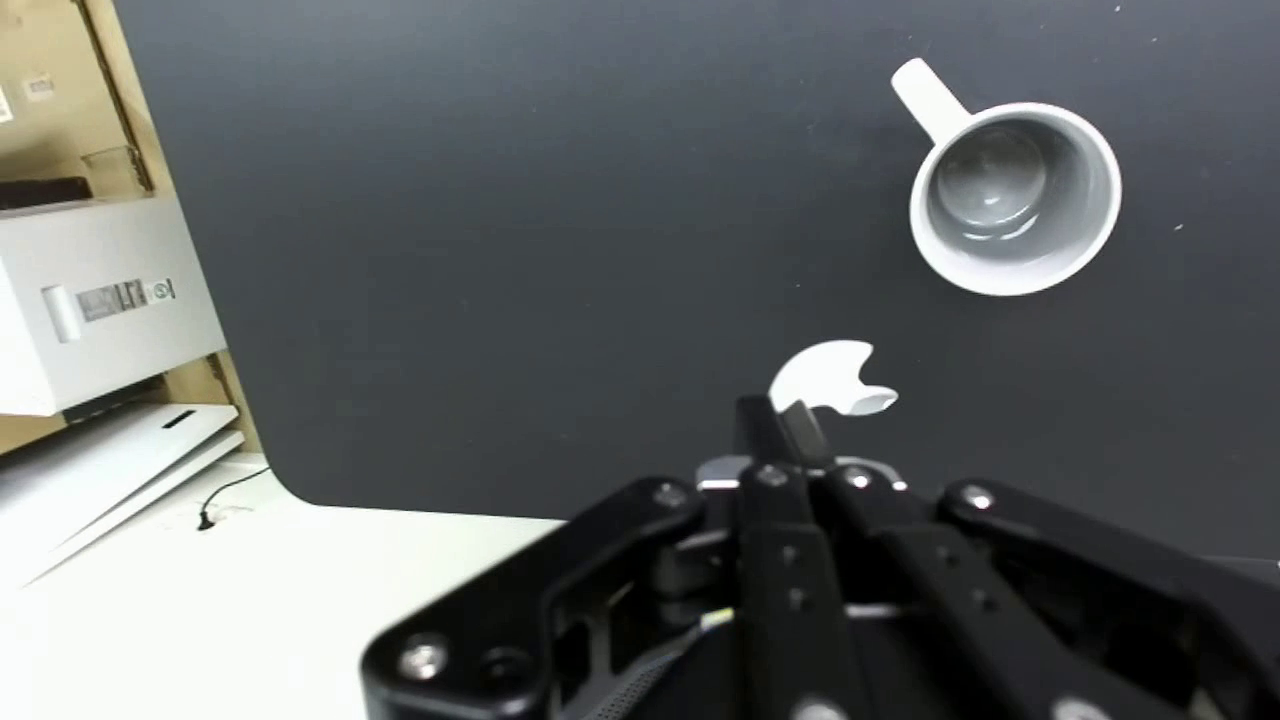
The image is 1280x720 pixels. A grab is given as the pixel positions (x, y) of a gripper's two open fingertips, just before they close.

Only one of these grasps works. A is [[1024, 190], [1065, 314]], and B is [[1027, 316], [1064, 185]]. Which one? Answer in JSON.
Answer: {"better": "A", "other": "slips"}

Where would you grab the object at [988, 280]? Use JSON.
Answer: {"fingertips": [[908, 150], [999, 298]]}

